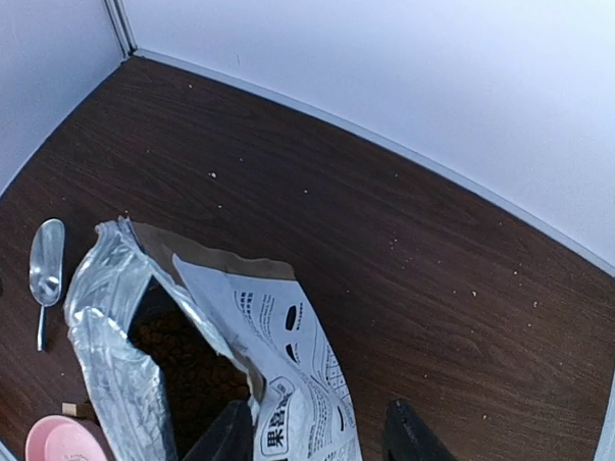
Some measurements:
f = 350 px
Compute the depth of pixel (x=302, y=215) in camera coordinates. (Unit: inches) 18.7
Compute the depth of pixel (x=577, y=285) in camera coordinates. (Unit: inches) 17.9
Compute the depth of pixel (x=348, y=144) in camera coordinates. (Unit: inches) 21.1
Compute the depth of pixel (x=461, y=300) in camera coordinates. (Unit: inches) 17.2
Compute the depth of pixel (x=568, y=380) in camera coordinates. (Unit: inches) 15.2
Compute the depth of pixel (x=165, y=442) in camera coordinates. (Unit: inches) 4.8
